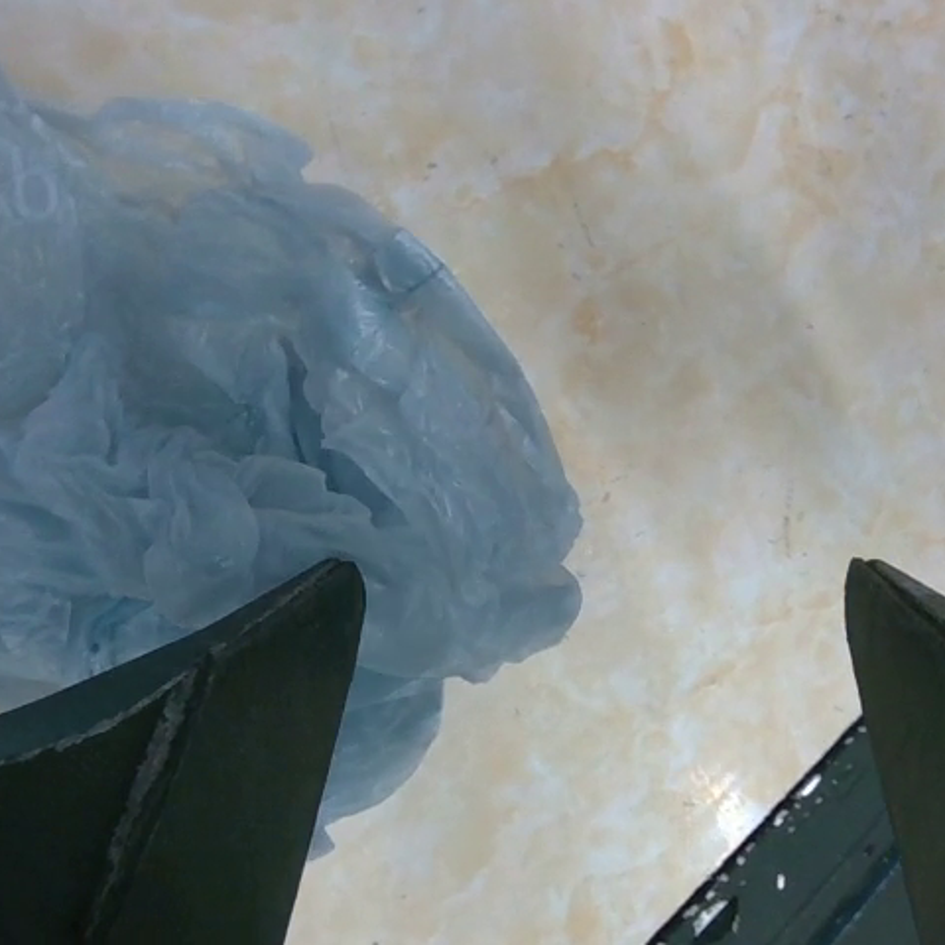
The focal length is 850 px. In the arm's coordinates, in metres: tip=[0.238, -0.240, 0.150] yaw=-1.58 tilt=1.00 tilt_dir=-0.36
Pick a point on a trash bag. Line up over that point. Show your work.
Trash bag: pixel (136, 384)
Spot straight below the gripper: (522, 570)
Error right in the image ≈ -0.073 m
Error up in the image ≈ 0.037 m
Image right, in the arm's axes = (cos(yaw), sin(yaw)) = (cos(-1.58), sin(-1.58)) = (-0.009, -1.000)
Image up, in the arm's axes = (-sin(yaw), cos(yaw)) = (1.000, -0.009)
Move = error right × image right + error up × image up = -0.073 × (-0.009, -1.000) + 0.037 × (1.000, -0.009) = (0.038, 0.073) m
New position = tip + move = (0.238, -0.240) + (0.038, 0.073) = (0.276, -0.167) m
Distance to move = √(0.038² + 0.073²) = 0.082 m
Lined up before the move (within 0.02 m)? 0.082 ≥ 0.02, so no
